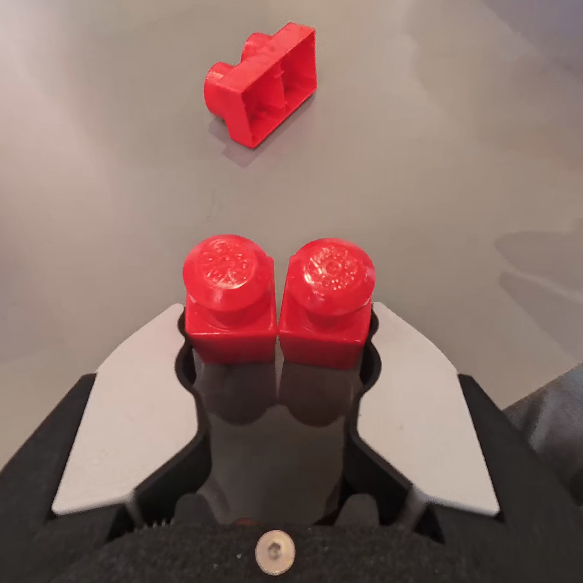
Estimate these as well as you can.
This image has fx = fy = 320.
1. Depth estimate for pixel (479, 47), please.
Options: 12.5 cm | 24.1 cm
24.1 cm
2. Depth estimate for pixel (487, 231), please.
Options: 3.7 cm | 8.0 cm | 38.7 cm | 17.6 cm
17.6 cm
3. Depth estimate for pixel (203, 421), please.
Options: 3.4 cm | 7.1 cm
7.1 cm
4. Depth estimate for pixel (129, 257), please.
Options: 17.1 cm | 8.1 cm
17.1 cm
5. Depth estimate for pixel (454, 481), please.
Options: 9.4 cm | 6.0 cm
6.0 cm
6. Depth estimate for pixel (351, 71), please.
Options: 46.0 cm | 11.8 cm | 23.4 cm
23.4 cm
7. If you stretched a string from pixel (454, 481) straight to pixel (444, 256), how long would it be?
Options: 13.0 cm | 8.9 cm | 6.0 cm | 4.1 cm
13.0 cm
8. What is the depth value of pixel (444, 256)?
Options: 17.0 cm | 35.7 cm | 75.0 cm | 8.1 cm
17.0 cm
